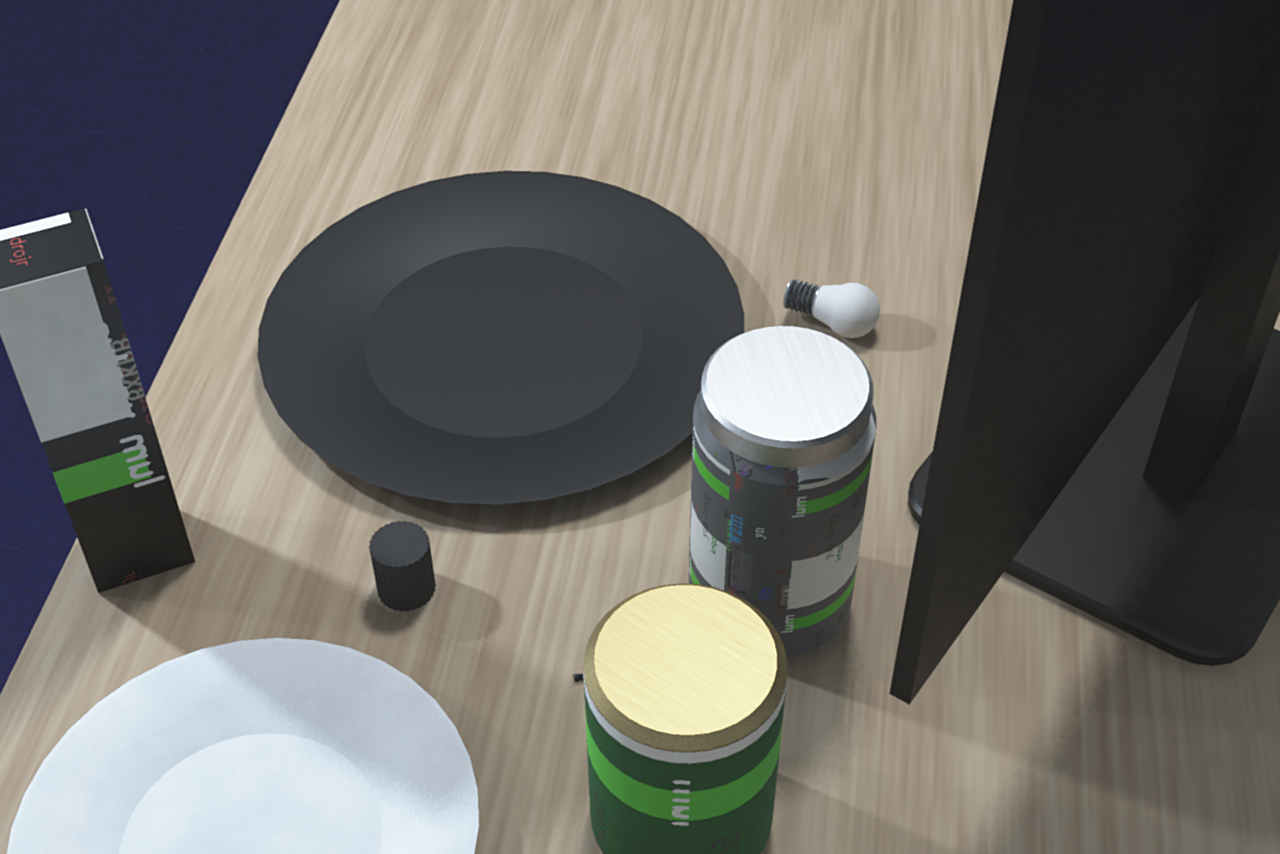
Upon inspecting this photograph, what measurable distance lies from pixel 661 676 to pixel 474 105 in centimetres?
52.0

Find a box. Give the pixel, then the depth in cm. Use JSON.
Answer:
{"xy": [88, 400], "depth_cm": 69.7}

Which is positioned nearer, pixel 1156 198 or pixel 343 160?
pixel 1156 198

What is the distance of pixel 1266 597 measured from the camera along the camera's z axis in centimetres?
75.9

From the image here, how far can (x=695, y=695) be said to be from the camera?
604 mm

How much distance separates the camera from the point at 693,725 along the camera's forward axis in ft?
1.95

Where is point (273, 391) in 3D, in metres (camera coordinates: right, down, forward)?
(-0.181, -0.018, 0.843)

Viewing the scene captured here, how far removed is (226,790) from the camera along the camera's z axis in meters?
0.70

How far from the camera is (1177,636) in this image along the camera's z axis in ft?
2.44

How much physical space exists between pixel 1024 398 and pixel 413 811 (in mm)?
306

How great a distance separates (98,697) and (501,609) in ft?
0.58

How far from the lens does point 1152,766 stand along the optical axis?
2.333 ft

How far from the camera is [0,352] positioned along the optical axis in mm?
1879

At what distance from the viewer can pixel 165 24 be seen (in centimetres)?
232.2

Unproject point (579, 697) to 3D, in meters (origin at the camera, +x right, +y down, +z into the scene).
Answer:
(-0.026, 0.117, 0.736)

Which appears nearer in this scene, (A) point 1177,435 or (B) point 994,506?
(B) point 994,506

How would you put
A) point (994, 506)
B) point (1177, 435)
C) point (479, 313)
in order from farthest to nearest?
point (479, 313), point (1177, 435), point (994, 506)

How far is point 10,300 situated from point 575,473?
27.1 cm

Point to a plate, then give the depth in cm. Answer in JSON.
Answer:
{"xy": [497, 336], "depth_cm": 88.6}
